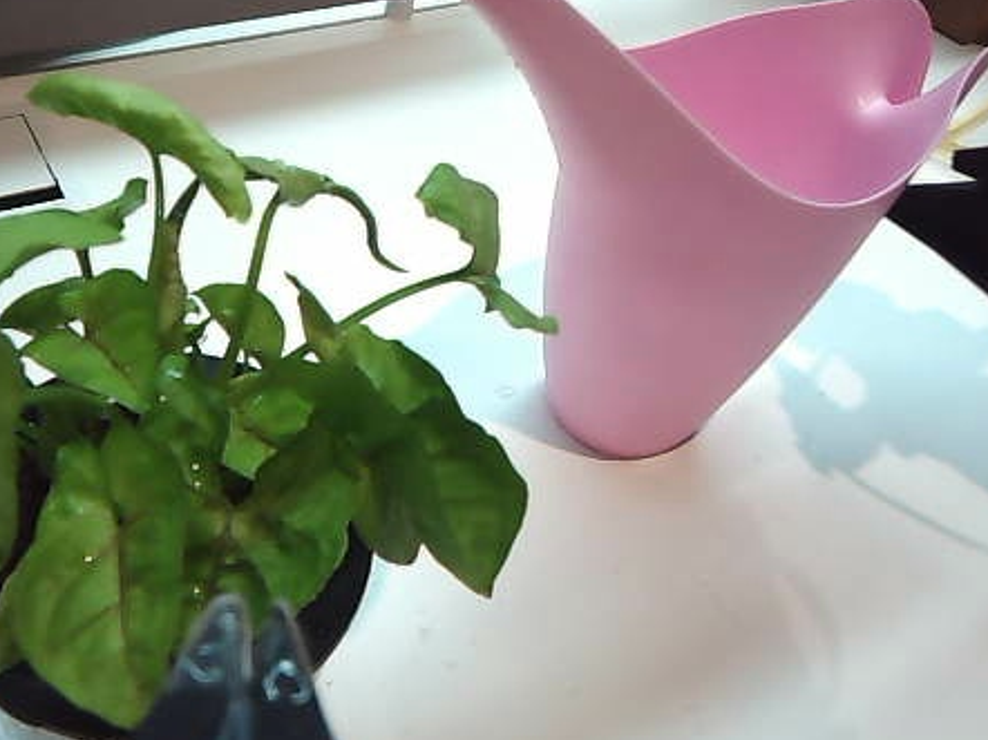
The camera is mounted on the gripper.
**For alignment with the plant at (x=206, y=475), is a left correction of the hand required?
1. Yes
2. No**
1

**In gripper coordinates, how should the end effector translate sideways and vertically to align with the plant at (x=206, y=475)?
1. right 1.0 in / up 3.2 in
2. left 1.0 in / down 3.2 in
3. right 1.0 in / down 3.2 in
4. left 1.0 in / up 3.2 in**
2

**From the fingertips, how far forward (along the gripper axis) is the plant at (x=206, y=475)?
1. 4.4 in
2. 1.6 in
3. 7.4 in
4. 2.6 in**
1

